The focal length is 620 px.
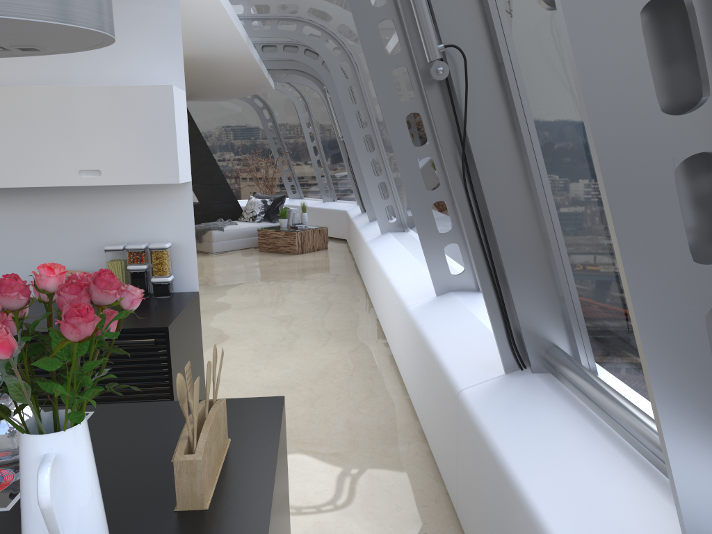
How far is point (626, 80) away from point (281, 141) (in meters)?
13.4

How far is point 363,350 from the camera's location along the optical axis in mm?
5310

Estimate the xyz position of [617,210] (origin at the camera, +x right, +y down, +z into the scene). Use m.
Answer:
(0.50, -0.11, 1.17)

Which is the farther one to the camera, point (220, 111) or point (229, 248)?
point (220, 111)

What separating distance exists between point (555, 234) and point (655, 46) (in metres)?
1.27

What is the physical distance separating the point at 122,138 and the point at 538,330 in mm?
2310

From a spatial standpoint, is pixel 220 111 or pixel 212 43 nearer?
pixel 212 43

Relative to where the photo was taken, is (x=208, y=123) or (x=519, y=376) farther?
(x=208, y=123)

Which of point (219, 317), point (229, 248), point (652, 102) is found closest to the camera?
point (652, 102)

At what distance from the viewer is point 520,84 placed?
7.46ft

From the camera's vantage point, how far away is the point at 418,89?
3.92 metres

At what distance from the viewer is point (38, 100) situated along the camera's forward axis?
126 inches

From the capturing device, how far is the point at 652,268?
1.19 meters

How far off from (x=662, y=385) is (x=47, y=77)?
352cm

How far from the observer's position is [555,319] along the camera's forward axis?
2.54 m

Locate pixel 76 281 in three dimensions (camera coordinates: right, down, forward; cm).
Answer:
(-50, 3, 110)

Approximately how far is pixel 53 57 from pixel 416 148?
7.22 feet

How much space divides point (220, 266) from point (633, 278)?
351 inches

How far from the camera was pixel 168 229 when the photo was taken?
12.1ft

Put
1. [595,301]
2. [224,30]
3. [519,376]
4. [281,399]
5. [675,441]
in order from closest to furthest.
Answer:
[675,441]
[281,399]
[595,301]
[519,376]
[224,30]

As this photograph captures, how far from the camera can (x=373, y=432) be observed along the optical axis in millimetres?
3720

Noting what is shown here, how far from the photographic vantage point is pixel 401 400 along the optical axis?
4.21 m

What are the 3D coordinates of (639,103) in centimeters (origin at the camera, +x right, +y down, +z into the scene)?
(52, -30, 114)
